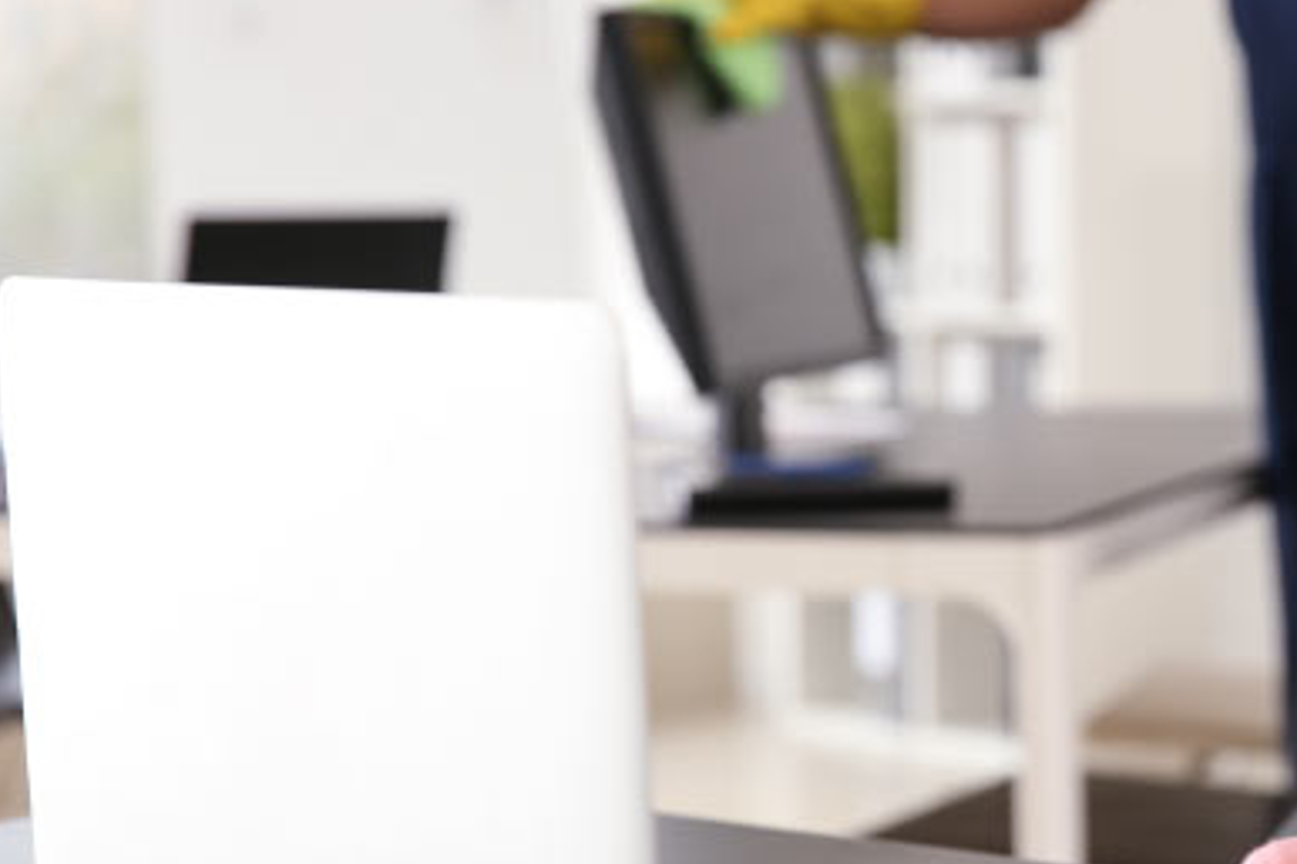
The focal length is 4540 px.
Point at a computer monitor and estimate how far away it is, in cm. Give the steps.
Position in the image: (734, 216)
Edges: (653, 15), (798, 371)
Span in pixels = sqrt((798 - 653)^2 + (371 - 15)^2) = 384 px
Real span ≈ 29.4 cm
Distance = focal length * real span / span in pixels = 4540 * 29.4 / 384 = 347.6 cm
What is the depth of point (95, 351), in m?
1.571
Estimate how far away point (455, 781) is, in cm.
145.3
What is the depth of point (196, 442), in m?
1.531
